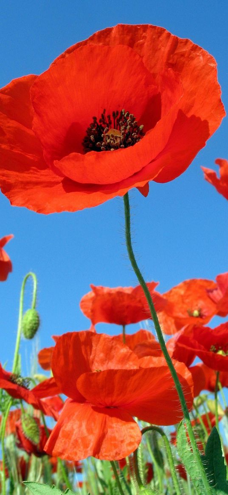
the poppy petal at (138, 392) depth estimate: 353 mm
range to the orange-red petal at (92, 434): 358 mm
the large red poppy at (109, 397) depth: 359 mm
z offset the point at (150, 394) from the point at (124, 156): 50 mm
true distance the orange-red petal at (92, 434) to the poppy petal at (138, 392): 29 mm
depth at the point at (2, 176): 321 mm
